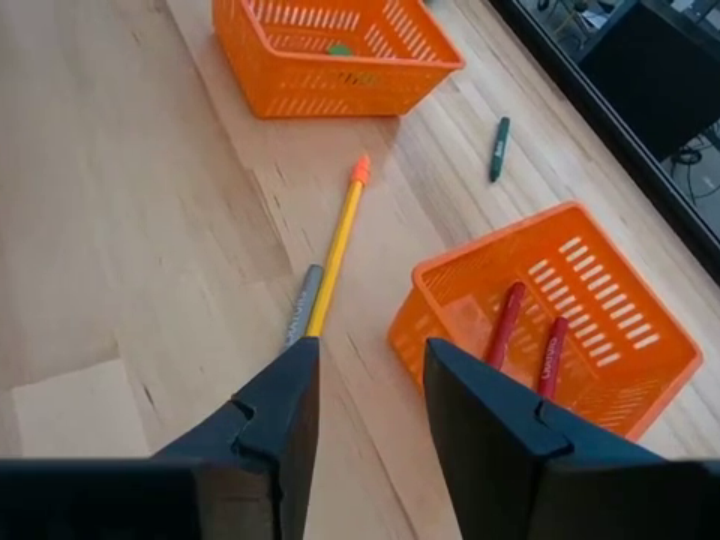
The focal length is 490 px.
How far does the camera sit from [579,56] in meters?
2.181

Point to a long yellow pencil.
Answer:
(335, 261)

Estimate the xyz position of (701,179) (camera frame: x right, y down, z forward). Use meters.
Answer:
(1.721, -0.459, 2.554)

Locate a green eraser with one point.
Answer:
(335, 50)

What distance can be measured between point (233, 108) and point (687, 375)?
0.296 m

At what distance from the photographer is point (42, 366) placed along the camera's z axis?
182mm

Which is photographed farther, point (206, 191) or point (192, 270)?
point (206, 191)

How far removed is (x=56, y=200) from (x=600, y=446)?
0.239m

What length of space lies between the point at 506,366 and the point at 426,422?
69mm

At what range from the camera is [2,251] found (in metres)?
0.197

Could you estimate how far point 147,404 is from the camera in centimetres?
19.2

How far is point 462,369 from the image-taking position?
0.089m

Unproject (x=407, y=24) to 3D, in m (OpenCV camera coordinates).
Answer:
(0.034, -0.181, 0.363)

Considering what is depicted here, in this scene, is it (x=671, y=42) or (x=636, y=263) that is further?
(x=671, y=42)

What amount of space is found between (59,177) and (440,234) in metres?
0.220

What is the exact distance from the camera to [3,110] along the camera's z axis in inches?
9.10

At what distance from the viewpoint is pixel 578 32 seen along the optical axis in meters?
2.772

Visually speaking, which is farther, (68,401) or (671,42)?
(671,42)

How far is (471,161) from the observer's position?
384 mm
